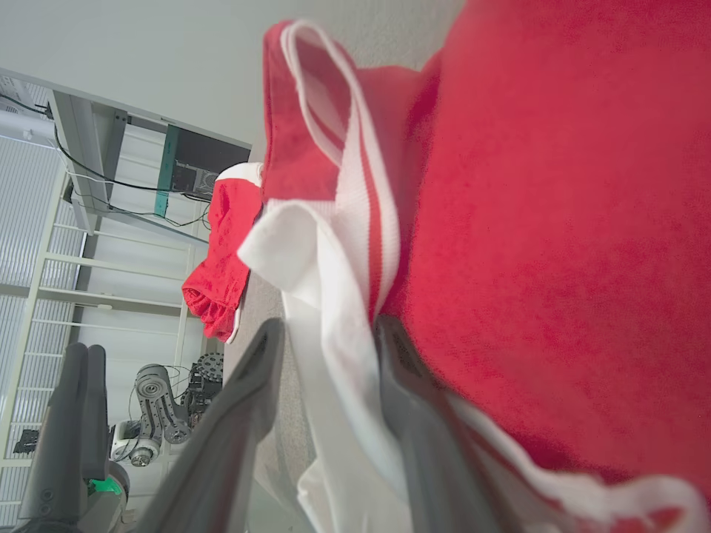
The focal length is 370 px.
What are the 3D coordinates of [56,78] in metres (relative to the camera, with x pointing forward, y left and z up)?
(0.750, 0.643, 0.409)

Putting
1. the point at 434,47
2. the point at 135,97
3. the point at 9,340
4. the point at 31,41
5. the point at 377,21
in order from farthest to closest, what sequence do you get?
the point at 9,340, the point at 135,97, the point at 31,41, the point at 377,21, the point at 434,47

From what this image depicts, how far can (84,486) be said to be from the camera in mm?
143

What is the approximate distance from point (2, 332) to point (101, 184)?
1.229 m

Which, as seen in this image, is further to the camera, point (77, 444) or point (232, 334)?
point (232, 334)

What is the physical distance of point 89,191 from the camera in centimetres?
123.5

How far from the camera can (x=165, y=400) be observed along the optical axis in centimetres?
155.9

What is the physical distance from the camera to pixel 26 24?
2.102ft

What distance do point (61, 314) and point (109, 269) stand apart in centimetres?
36.1

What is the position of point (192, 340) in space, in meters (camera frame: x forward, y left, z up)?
(2.256, 1.052, -0.474)

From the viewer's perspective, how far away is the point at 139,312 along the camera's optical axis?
2.128 m

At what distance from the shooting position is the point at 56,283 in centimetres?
187.4

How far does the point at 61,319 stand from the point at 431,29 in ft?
7.952

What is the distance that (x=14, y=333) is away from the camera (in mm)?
1730

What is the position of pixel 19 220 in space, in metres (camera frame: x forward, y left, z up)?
(1.825, 1.817, 0.258)

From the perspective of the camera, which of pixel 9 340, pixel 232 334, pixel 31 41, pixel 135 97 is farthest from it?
pixel 9 340

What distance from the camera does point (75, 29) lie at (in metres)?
0.660

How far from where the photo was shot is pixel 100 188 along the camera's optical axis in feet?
4.094

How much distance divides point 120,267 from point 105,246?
5.92 inches

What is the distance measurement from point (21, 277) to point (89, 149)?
4.265ft

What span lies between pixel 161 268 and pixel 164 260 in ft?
0.177

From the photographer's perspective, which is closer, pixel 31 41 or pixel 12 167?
pixel 31 41

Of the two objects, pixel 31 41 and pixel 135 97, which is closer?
pixel 31 41
